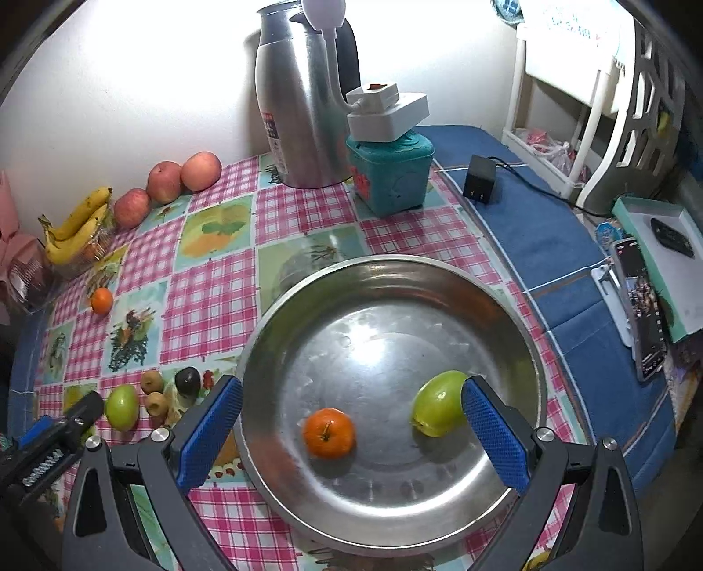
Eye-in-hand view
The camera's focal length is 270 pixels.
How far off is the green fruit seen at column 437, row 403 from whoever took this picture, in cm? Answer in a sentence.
The green fruit seen at column 437, row 403 lies at roughly 16.2 cm from the camera.
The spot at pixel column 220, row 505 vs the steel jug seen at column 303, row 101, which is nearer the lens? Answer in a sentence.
Measured from the camera, the closer of the spot at pixel column 220, row 505 and the steel jug seen at column 303, row 101 is the spot at pixel column 220, row 505.
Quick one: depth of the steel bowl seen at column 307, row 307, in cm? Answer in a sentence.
The steel bowl seen at column 307, row 307 sits 22.6 cm from the camera.
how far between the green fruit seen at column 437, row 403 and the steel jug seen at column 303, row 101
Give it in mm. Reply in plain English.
Straight-line distance, the green fruit seen at column 437, row 403 to the steel jug seen at column 303, row 101: 332 mm.
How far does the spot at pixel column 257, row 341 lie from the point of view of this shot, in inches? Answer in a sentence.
Seen from the camera, the spot at pixel column 257, row 341 lies at a depth of 7.9 in.
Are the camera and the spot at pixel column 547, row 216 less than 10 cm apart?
nope
